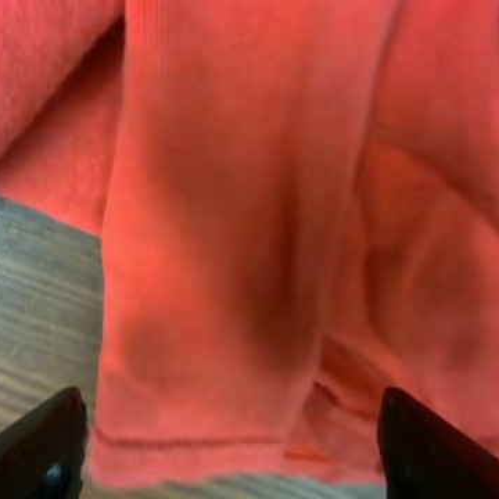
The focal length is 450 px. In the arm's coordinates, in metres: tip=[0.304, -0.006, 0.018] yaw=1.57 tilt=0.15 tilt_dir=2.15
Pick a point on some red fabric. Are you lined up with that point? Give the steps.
Red fabric: pixel (366, 175)
Spot straight below the gripper: (221, 348)
Gap right in the image ≈ 0.037 m
Gap up in the image ≈ 0.043 m
Image right, in the arm's axes = (cos(yaw), sin(yaw)) = (cos(1.57), sin(1.57)) = (0.001, 1.000)
Image up, in the arm's axes = (-sin(yaw), cos(yaw)) = (-1.000, 0.001)
Move = gap right × image right + gap up × image up = 0.037 × (0.001, 1.000) + 0.043 × (-1.000, 0.001) = (-0.043, 0.037) m
Target = tip + move = (0.304, -0.006) + (-0.043, 0.037) = (0.261, 0.031) m
Distance to move = √((-0.043)² + 0.037²) = 0.057 m
Lined up (within 0.02 m)? 0.057 ≥ 0.02, so no
